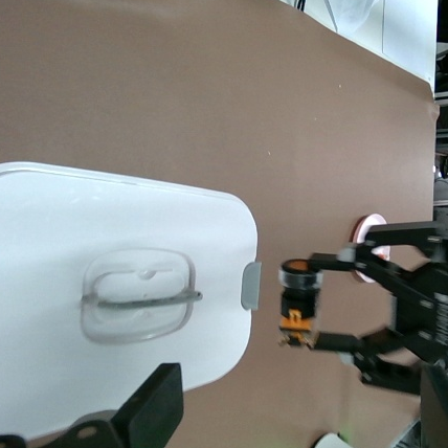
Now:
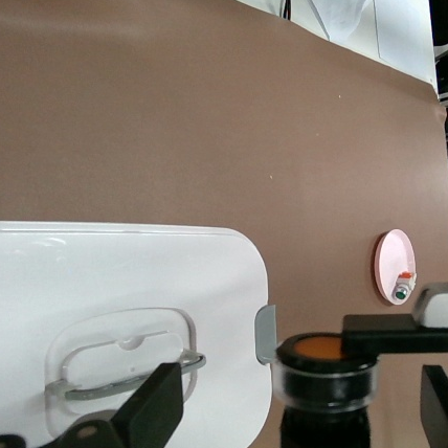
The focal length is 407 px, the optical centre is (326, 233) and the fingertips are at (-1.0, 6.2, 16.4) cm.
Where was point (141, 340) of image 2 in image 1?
[153, 274]
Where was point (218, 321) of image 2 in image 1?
[213, 268]
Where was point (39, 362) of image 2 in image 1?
[78, 279]
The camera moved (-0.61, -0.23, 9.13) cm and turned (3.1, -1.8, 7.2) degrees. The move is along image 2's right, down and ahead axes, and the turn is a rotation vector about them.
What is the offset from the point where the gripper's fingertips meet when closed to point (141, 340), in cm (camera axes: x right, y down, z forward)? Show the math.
Match in image 1: (153, 274)
Lens distortion: small
With the camera's turn undone = (153, 274) rotated by (-3.1, 1.8, -7.2) degrees = (174, 316)
Shift in x = 174 − 141 = 33 px
Pixels from centre = 174 − 326 = -152 px
Depth = (focal length × move right − pixels from centre × move ahead) / shift = (407 × (-0.61) − (-152) × 9.13) / 33 = (-248.27 − (-1387.76)) / 33 = 1139.49 / 33 = 34.5 cm
Right of the camera = (x − centre x) × depth / focal length = (141 − 326) × 34.5 / 407 = -15.7 cm
Down from the camera = (y − centre y) × depth / focal length = (340 − 233) × 34.5 / 407 = 9.1 cm
Offset = (right, down, depth) − fingertips = (-15.7, 9.1, 34.5) − (-1.0, 6.2, 16.4) = (-14.7, 2.9, 18.1) cm
Between the fingers? no
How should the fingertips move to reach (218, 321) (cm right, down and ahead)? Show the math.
Match in image 1: (213, 268)
Lens distortion: small
With the camera's turn undone = (213, 268) rotated by (-3.1, 1.8, -7.2) degrees = (233, 303)
Shift in y = 303 − 321 = -18 px
Pixels from centre = 303 − 233 = 70 px
Depth = (focal length × move down − pixels from centre × move ahead) / shift = (407 × (-0.23) − 70 × 9.13) / (-18) = (-93.61 − 639.1) / (-18) = -732.71 / (-18) = 40.7 cm
Right of the camera = (x − centre x) × depth / focal length = (218 − 326) × 40.7 / 407 = -10.8 cm
Down from the camera = (y − centre y) × depth / focal length = (321 − 233) × 40.7 / 407 = 8.8 cm
Offset = (right, down, depth) − fingertips = (-10.8, 8.8, 40.7) − (-1.0, 6.2, 16.4) = (-9.8, 2.6, 24.3) cm
Between the fingers? no
